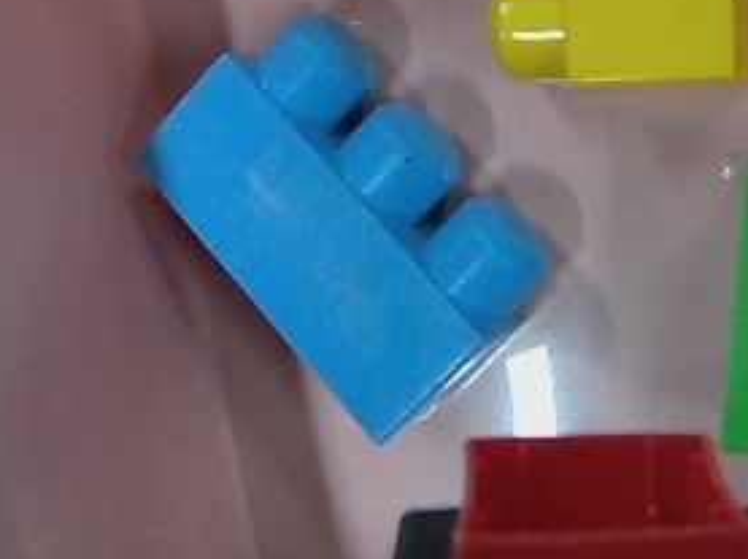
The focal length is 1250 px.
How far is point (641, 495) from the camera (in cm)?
15.0
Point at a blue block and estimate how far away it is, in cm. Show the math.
Position in the image: (314, 201)
Edge pixels: (215, 62), (473, 356)
Size in the image = sqrt((473 - 215)^2 + (356 - 62)^2) = 391 px
Real size: about 9.4 cm
Distance = focal length * real size / size in the image = 1250 * 9.4 / 391 = 30.1 cm
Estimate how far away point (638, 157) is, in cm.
30.5
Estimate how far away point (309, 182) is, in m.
0.293
